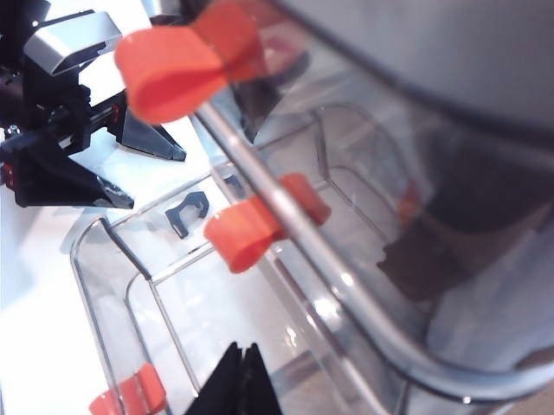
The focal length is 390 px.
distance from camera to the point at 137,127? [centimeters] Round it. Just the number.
37
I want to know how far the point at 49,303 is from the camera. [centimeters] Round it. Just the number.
30
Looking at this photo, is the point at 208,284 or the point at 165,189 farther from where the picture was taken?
point at 165,189
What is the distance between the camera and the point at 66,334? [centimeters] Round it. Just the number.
28
